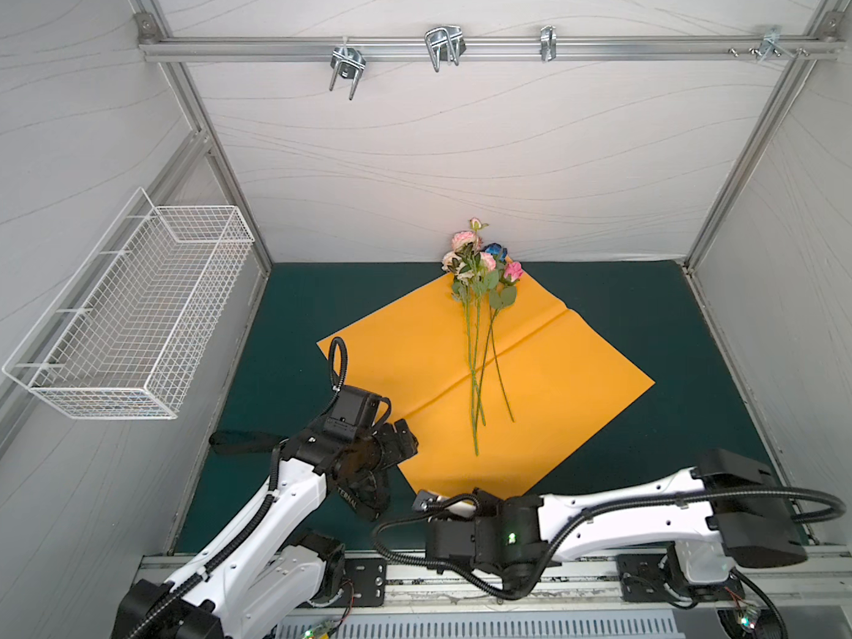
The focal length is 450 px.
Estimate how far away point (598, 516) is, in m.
0.473
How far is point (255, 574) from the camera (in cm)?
47.0
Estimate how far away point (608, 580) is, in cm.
76.8
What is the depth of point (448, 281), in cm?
120.0
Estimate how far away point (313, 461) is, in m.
0.563
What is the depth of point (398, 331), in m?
1.103
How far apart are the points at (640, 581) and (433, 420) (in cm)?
46.3
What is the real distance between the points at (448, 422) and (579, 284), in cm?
52.7
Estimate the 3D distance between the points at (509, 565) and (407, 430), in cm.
31.9
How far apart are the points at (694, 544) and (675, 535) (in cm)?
1.7
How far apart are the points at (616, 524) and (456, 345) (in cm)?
65.1
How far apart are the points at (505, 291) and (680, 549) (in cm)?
78.5
